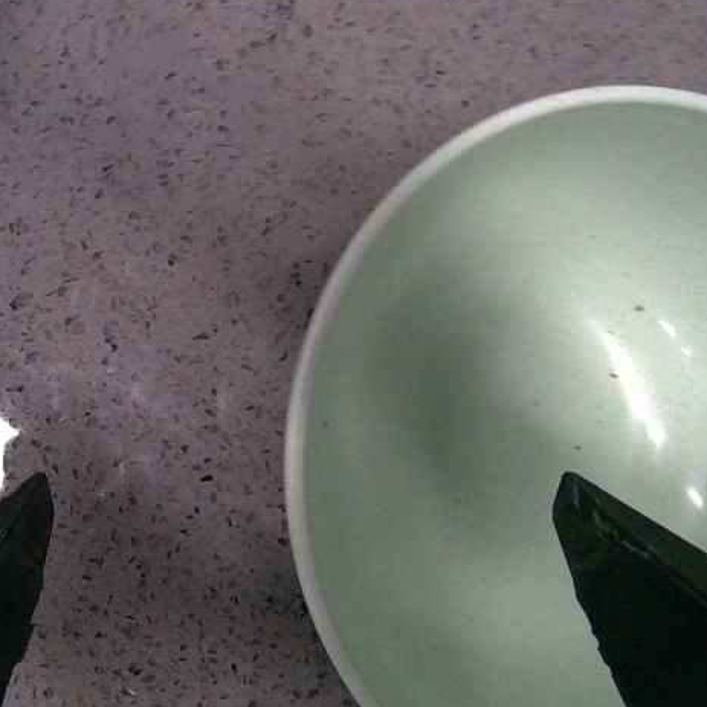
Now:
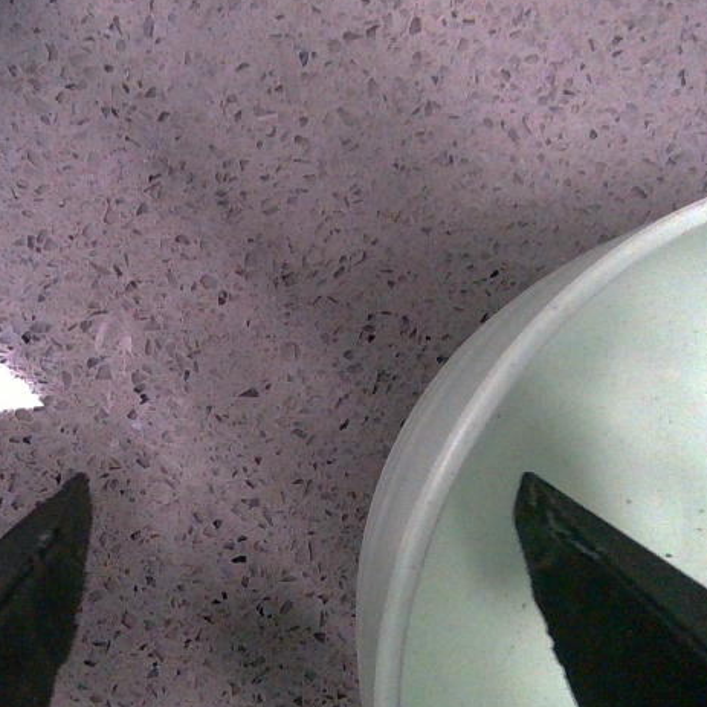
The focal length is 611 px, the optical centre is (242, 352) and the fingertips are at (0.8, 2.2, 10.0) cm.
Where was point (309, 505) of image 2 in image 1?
[261, 427]
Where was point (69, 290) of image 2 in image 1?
[46, 264]
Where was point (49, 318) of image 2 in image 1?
[31, 287]
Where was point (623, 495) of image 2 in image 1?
[529, 397]
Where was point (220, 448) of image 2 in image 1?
[181, 384]
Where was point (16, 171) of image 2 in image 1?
out of view
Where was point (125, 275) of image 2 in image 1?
[90, 248]
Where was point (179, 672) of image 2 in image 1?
[164, 581]
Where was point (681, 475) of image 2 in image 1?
[577, 376]
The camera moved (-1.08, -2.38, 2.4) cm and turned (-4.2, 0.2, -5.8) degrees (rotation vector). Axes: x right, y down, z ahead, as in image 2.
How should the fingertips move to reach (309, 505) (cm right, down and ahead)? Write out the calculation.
Same point in image 1: (261, 427)
Lens distortion: small
With the camera's turn undone = (261, 427) rotated by (4.2, -0.2, 5.8) degrees = (253, 383)
Parallax in y = 383 - 505 = -122 px
Pixels from centre = 383 - 352 = 31 px
Depth = (focal length * move down - pixels from centre * move ahead) / parallax = (611 * (-2.38) - 31 * 2.4) / (-122) = (-1454.18 - 74.4) / (-122) = -1528.58 / (-122) = 12.5 cm
Right of the camera = (x - centre x) * depth / focal length = (309 - 242) * 12.5 / 611 = 1.4 cm
Down from the camera = (y - centre y) * depth / focal length = (505 - 352) * 12.5 / 611 = 3.1 cm
Offset = (right, down, depth) - fingertips = (1.4, 3.1, 12.5) - (0.8, 2.2, 10.0) = (0.6, 0.9, 2.5) cm
If I closed now, would that point be between the fingertips? no
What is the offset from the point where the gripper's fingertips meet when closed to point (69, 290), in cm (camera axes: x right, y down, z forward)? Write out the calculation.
Same point in image 1: (46, 264)
Lens distortion: small
With the camera's turn undone = (46, 264) rotated by (4.2, -0.2, 5.8) degrees = (53, 198)
Parallax in y = 198 - 290 = -92 px
Pixels from centre = 198 - 352 = -154 px
Depth = (focal length * move down - pixels from centre * move ahead) / parallax = (611 * (-2.38) - (-154) * 2.4) / (-92) = (-1454.18 - (-369.6)) / (-92) = -1084.58 / (-92) = 11.8 cm
Right of the camera = (x - centre x) * depth / focal length = (69 - 242) * 11.8 / 611 = -3.3 cm
Down from the camera = (y - centre y) * depth / focal length = (290 - 352) * 11.8 / 611 = -1.2 cm
Offset = (right, down, depth) - fingertips = (-3.3, -1.2, 11.8) - (0.8, 2.2, 10.0) = (-4.1, -3.4, 1.8) cm
If I closed now, would that point be between the fingertips? no
